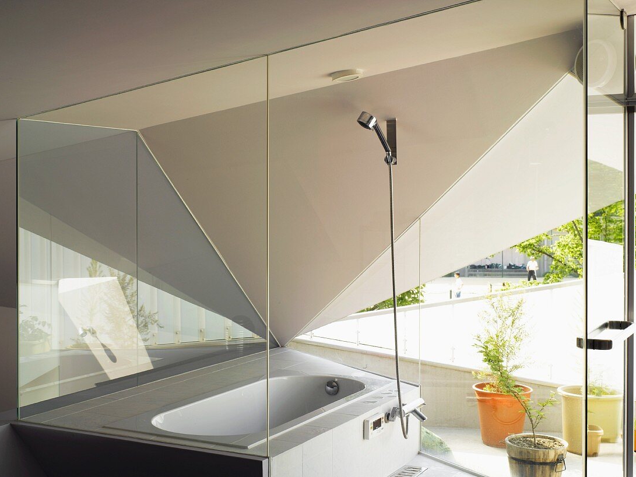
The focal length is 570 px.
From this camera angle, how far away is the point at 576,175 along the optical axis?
6.34 ft

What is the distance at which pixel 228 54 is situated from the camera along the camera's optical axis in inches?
101

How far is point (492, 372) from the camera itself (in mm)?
2170

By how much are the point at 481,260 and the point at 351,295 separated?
0.64 m

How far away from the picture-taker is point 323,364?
8.93ft

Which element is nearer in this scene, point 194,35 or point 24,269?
point 194,35

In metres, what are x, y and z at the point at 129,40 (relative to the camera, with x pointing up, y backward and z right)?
(0.76, -2.17, -0.72)

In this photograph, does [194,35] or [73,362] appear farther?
[73,362]

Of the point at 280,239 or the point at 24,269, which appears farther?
the point at 24,269

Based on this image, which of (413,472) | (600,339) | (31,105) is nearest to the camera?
(600,339)

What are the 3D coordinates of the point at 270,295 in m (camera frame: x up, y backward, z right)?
(-0.27, -2.69, -0.23)

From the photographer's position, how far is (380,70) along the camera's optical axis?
8.00 ft

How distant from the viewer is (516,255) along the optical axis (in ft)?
6.89

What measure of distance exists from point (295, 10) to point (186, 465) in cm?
205

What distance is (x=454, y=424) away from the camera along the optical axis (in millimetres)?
2280

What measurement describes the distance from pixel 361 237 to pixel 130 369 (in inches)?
65.4

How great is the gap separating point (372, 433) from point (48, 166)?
8.12 ft

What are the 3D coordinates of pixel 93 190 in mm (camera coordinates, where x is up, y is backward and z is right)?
(280, -3349, -1325)

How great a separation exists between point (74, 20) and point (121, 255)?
1668 millimetres

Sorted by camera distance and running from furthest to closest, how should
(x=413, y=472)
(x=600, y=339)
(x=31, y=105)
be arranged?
(x=31, y=105)
(x=413, y=472)
(x=600, y=339)

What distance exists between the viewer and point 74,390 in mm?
3366

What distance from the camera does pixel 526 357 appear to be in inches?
82.0

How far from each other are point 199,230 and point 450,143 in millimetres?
1340
